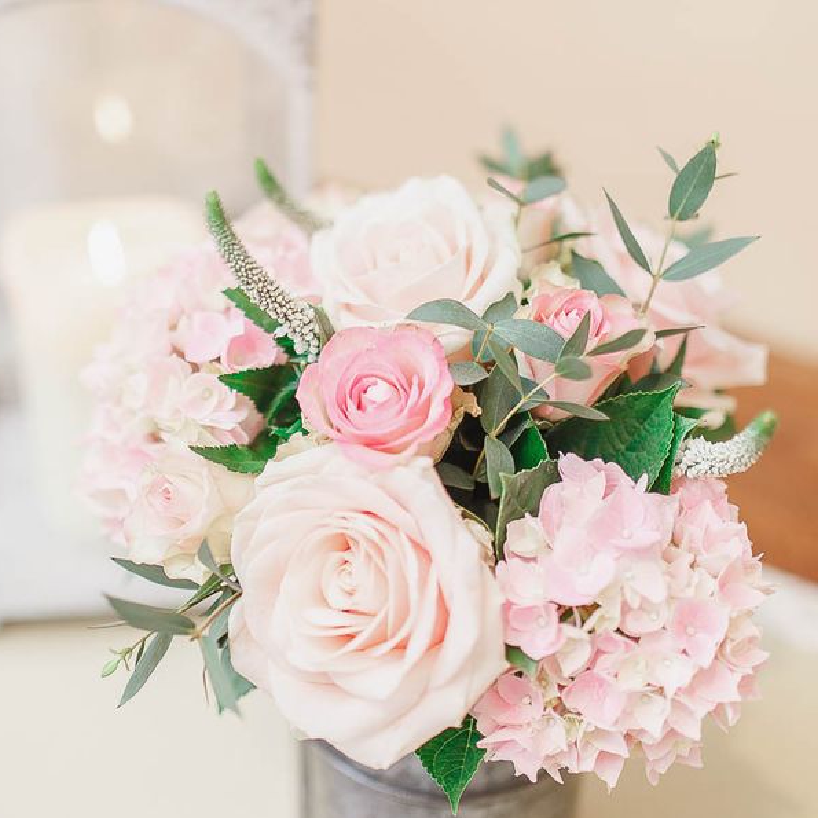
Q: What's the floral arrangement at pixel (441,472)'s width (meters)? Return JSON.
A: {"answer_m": 0.221}
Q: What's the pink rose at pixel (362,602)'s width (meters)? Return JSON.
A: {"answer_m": 0.096}
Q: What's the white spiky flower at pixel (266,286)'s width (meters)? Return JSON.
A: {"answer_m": 0.010}
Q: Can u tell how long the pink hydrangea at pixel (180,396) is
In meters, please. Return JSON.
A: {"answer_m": 0.128}
